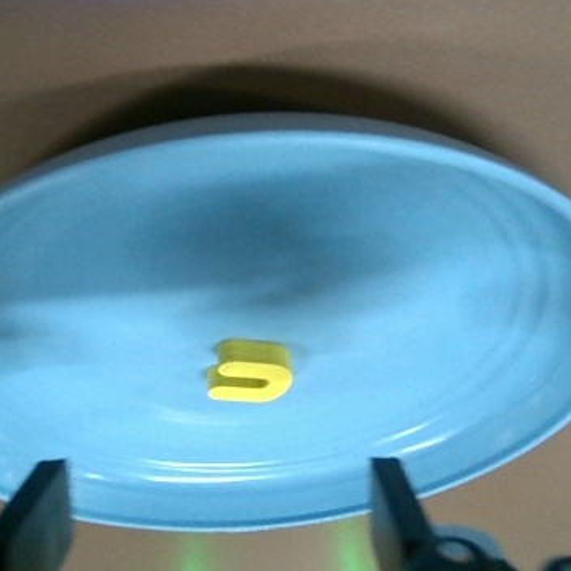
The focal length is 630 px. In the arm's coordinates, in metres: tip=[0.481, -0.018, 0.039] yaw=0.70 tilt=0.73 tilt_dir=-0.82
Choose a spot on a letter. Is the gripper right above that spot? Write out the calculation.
Letter: at (252, 372)
Where the gripper would land: (219, 368)
Gap right in the image: about 0.010 m
Gap up in the image: about -0.002 m
Image right, in the arm's axes = (cos(yaw), sin(yaw)) = (cos(0.70), sin(0.70)) = (0.765, 0.644)
Image up, in the arm's axes = (-sin(yaw), cos(yaw)) = (-0.644, 0.765)
Move = gap right * image right + gap up * image up = 0.010 * (0.765, 0.644) + (-0.002) * (-0.644, 0.765) = (0.009, 0.005) m
New position = tip + move = (0.481, -0.018) + (0.009, 0.005) = (0.490, -0.013) m
Length of the move = sqrt(0.009^2 + 0.005^2) = 0.010 m
Lined up (within 0.02 m)? 0.010 < 0.02, so yes
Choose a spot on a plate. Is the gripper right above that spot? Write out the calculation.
Plate: at (390, 261)
Where the gripper would land: (219, 368)
Gap right in the image: about 0.047 m
Gap up in the image: about 0.037 m
Image right, in the arm's axes = (cos(yaw), sin(yaw)) = (cos(0.70), sin(0.70)) = (0.765, 0.644)
Image up, in the arm's axes = (-sin(yaw), cos(yaw)) = (-0.644, 0.765)
Move = gap right * image right + gap up * image up = 0.047 * (0.765, 0.644) + 0.037 * (-0.644, 0.765) = (0.012, 0.059) m
New position = tip + move = (0.481, -0.018) + (0.012, 0.059) = (0.493, 0.041) m
Length of the move = sqrt(0.012^2 + 0.059^2) = 0.060 m
Lined up (within 0.02 m)? 0.060 >= 0.02, so no
